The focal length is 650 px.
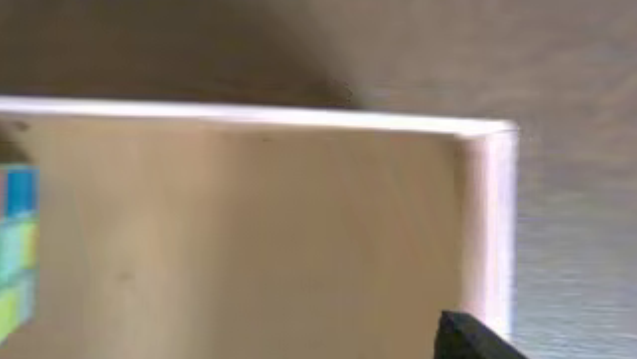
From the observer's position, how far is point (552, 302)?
0.256 meters

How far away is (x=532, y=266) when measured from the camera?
25.4 centimetres

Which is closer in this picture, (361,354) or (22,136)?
(22,136)

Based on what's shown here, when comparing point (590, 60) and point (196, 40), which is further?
point (590, 60)

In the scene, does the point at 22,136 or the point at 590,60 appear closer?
the point at 22,136

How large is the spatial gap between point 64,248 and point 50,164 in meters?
0.031

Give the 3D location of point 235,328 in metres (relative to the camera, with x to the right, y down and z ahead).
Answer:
(-0.031, 0.053, 0.237)

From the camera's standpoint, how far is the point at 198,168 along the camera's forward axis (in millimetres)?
232

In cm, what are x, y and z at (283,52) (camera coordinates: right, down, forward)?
(-1.3, -4.6, 23.5)

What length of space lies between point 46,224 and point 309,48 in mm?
115

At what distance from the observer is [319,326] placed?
0.242 m

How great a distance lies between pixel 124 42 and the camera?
226 mm

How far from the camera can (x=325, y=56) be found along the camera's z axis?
238 mm

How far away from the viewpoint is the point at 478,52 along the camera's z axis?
246mm

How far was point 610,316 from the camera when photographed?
0.850 ft

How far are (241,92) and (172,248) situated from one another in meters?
0.062

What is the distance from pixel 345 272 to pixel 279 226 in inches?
1.13

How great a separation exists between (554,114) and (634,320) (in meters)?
0.078

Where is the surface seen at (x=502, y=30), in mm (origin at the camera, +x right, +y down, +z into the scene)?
(65, -55, 247)

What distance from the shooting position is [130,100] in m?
0.227

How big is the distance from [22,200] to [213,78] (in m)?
0.080
